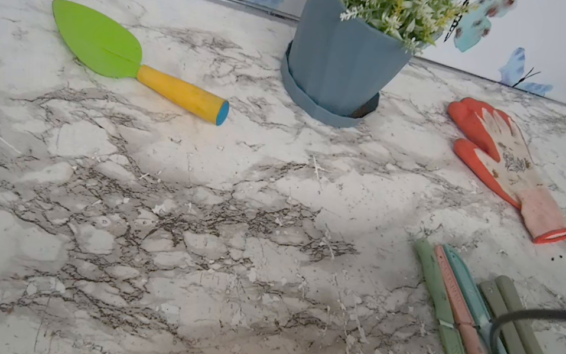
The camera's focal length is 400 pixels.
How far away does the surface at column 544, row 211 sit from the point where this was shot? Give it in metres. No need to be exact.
0.59 m
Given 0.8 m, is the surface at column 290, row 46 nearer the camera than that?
yes
